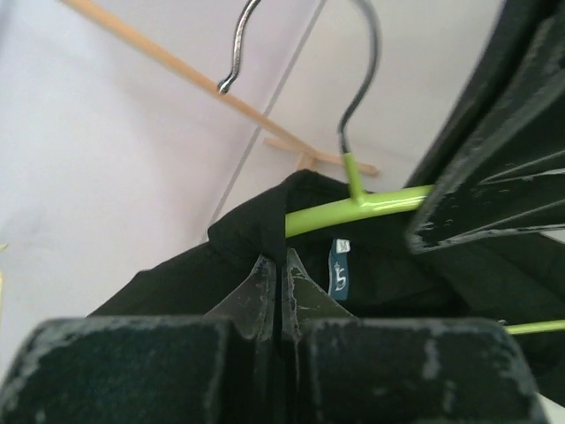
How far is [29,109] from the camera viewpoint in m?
0.522

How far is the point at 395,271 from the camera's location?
9.53 inches

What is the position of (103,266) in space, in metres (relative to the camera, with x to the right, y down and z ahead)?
(-0.378, 0.112, 0.711)

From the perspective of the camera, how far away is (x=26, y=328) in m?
0.661

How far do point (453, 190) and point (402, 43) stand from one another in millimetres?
583

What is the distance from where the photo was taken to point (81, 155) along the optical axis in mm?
597

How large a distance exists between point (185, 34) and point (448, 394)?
713 mm

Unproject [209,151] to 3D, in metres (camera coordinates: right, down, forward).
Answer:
(-0.167, -0.135, 0.759)

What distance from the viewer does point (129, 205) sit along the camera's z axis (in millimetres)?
690

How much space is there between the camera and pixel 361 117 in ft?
2.027

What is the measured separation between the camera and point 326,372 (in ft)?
0.103

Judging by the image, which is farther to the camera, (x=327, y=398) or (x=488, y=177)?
(x=488, y=177)

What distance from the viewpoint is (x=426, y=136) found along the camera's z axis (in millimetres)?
531

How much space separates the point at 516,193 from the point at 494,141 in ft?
0.092

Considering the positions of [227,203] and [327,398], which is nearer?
[327,398]

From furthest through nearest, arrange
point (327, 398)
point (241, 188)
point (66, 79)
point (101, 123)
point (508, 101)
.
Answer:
point (241, 188) → point (101, 123) → point (66, 79) → point (508, 101) → point (327, 398)

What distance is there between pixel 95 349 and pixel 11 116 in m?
0.641

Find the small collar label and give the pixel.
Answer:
[341, 269]
